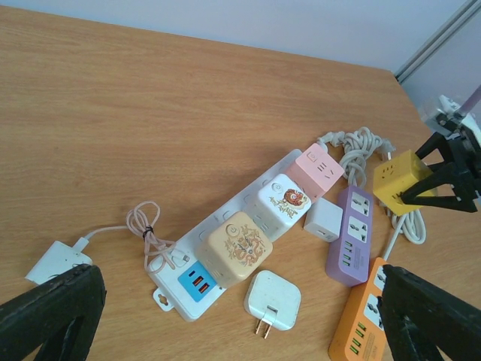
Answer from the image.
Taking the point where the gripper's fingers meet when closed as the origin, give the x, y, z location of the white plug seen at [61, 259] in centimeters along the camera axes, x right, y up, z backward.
(-17.7, -4.6, -19.4)

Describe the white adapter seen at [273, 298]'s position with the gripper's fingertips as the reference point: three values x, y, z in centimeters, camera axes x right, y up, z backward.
(4.2, -11.3, -26.2)

